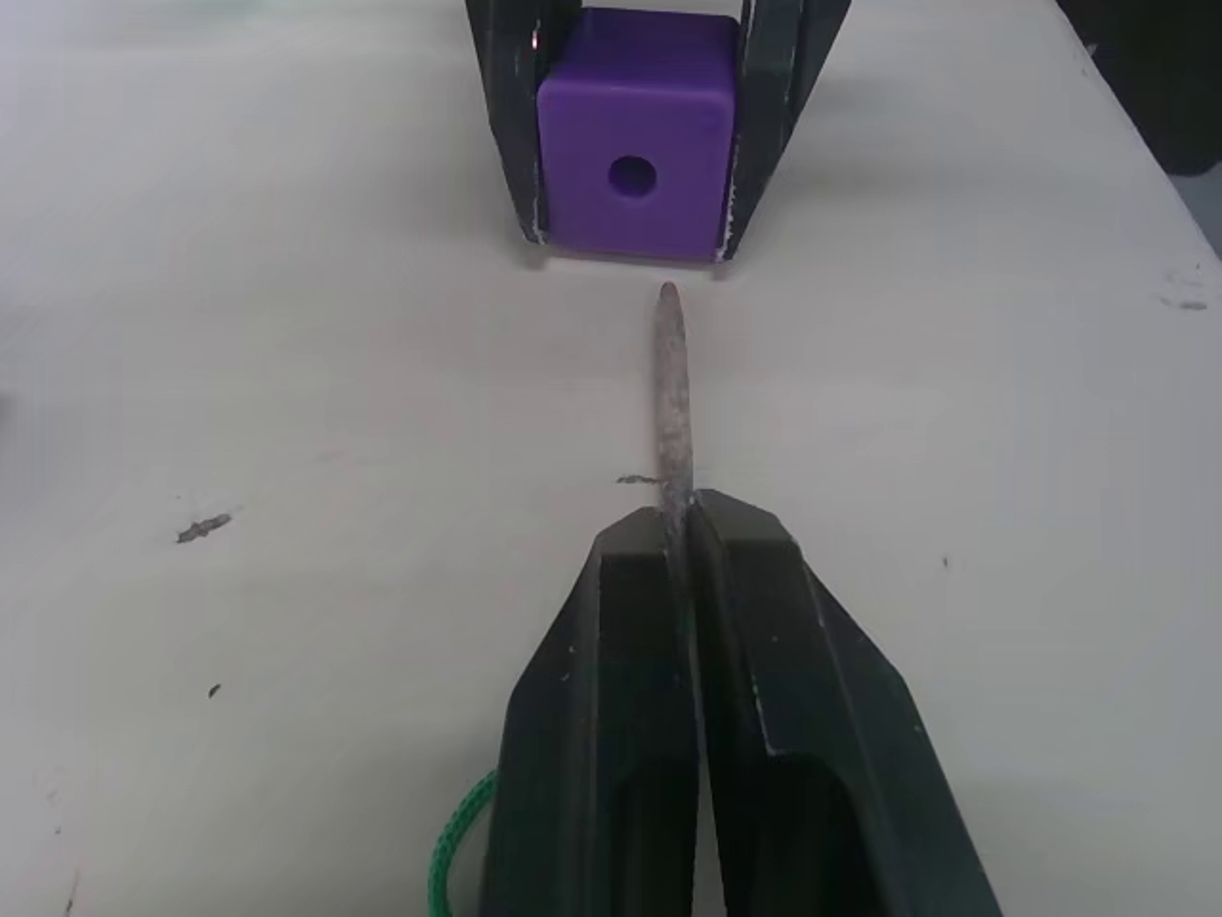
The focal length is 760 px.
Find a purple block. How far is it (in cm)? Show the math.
Position in the image: (638, 94)
Endpoints: (539, 125), (729, 139)
Size in pixels = √((729 - 539)² + (139 - 125)²) = 191 px
Physical size ≈ 2.9 cm
Depth = focal length · physical size / size in pixels = 760 · 2.9 / 191 = 11.5 cm
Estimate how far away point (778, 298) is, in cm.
12.8
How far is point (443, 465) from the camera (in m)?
0.11
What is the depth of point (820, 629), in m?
0.07
